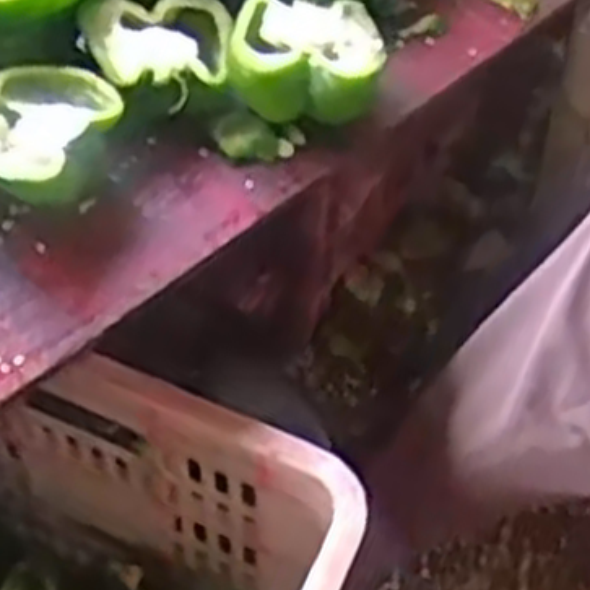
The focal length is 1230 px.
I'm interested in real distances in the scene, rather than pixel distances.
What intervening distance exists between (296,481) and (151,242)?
0.472 feet

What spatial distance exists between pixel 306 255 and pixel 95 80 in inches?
14.55

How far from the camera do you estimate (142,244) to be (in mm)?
636

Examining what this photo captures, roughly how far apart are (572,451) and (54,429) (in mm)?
295

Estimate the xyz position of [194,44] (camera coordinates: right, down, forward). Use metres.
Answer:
(-0.055, -0.137, 0.675)

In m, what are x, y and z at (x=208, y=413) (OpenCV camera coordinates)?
(-0.045, 0.062, 0.637)

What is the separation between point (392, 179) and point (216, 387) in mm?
222

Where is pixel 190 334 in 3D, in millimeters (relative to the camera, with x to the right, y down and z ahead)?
(-86, 32, 1018)

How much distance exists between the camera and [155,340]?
1.02 metres

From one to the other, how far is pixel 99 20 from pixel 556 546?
509mm

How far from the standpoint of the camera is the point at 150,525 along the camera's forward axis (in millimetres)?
745

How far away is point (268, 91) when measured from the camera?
2.144 feet

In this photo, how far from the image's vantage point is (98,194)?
650 millimetres

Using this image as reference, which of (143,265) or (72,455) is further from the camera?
(72,455)

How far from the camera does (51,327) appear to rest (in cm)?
59.6

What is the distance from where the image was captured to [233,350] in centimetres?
100.0

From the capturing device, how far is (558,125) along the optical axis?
0.97 meters

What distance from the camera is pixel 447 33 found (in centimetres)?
72.4

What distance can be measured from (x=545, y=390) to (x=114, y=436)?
0.24 m
